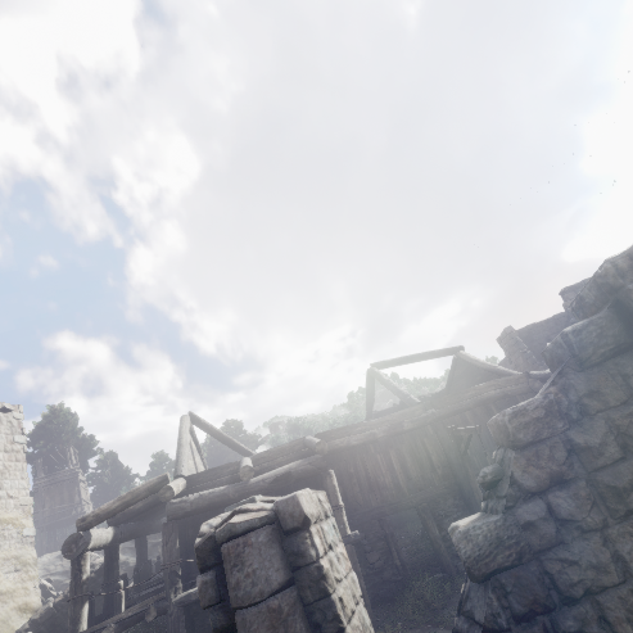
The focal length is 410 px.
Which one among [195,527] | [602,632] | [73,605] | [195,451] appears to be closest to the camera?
[602,632]

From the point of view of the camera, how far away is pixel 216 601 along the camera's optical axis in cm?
400

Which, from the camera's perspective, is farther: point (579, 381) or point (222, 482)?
point (222, 482)

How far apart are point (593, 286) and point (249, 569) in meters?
4.95

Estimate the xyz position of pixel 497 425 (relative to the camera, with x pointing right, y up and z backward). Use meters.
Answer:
(2.03, -1.24, -4.40)

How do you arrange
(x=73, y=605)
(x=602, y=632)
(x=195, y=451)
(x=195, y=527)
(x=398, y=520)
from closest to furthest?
(x=602, y=632)
(x=73, y=605)
(x=195, y=527)
(x=195, y=451)
(x=398, y=520)

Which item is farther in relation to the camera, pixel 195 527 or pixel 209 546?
pixel 195 527

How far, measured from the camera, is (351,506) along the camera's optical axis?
13.3 meters

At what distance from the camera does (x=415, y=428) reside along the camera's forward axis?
14.8 meters

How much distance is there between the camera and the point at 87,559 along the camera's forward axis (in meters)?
10.5

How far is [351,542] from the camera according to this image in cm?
1085

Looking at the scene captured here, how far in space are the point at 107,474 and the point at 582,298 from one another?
60618 mm

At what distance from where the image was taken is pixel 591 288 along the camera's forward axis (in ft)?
16.0

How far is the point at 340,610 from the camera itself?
3857 millimetres

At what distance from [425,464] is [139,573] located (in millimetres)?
11393

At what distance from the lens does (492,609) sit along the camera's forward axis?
11.9 feet

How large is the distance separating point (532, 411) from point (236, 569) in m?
3.42

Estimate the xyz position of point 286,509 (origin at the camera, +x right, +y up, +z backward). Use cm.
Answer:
(-30, -205, -417)

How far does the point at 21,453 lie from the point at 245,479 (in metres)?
13.9

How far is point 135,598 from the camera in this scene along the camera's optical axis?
1183cm

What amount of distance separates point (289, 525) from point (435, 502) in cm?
1136

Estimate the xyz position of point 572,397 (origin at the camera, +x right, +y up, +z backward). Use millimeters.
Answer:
(2721, -882, -4185)
